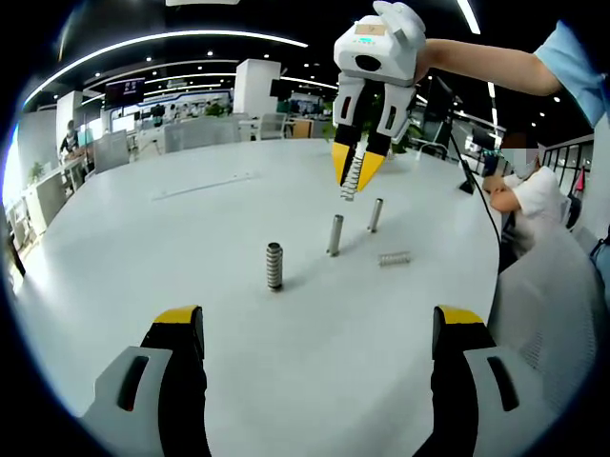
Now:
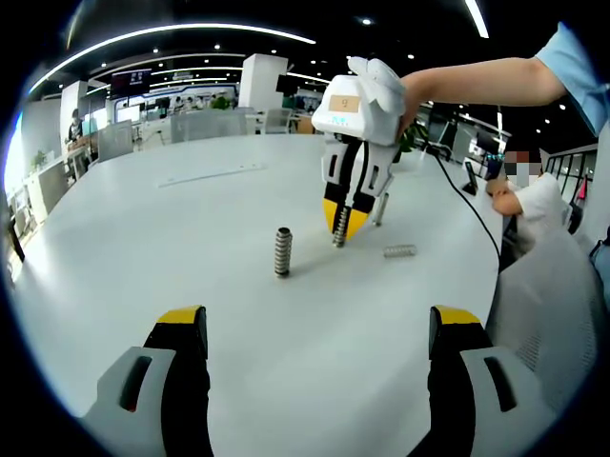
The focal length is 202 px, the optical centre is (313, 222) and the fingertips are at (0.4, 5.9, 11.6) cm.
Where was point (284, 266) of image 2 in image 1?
[277, 280]
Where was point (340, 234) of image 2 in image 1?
[334, 244]
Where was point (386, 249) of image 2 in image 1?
[381, 257]
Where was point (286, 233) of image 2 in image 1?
[276, 248]
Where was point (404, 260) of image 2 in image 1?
[400, 267]
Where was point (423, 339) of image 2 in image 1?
[425, 344]
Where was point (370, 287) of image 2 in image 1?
[365, 297]
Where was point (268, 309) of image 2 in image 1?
[262, 323]
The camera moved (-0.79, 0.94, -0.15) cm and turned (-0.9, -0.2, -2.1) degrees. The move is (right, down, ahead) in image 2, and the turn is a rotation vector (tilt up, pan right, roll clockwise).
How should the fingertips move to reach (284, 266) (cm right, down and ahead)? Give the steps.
In image 1: (277, 280)
Lens distortion: small
With the camera's turn undone = (277, 280) rotated by (0.9, 0.2, 2.1) degrees = (276, 275)
Parallax in y = 275 − 266 = 9 px, too small to triangulate
Depth ≈ 20.5 cm
Right of the camera = (x − centre x) × depth / focal length = (284 − 313) × 20.5 / 202 = -2.9 cm
Down from the camera = (y − centre y) × depth / focal length = (266 − 222) × 20.5 / 202 = 4.5 cm
Offset = (right, down, depth) − fingertips = (-2.9, 4.5, 20.5) − (0.4, 5.9, 11.6) = (-3.3, -1.4, 8.9) cm
Would the fingertips close on that exact spot? no
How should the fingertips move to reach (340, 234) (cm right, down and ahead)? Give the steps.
In image 1: (334, 244)
Lens distortion: small
With the camera's turn undone = (334, 244) rotated by (0.9, 0.2, 2.1) degrees = (334, 242)
Parallax in y = 242 − 234 = 8 px, too small to triangulate
Depth ≈ 26.3 cm
Right of the camera = (x − centre x) × depth / focal length = (340 − 313) × 26.3 / 202 = 3.5 cm
Down from the camera = (y − centre y) × depth / focal length = (234 − 222) × 26.3 / 202 = 1.6 cm
Offset = (right, down, depth) − fingertips = (3.5, 1.6, 26.3) − (0.4, 5.9, 11.6) = (3.1, -4.3, 14.7) cm
Would the fingertips close on that exact spot? no
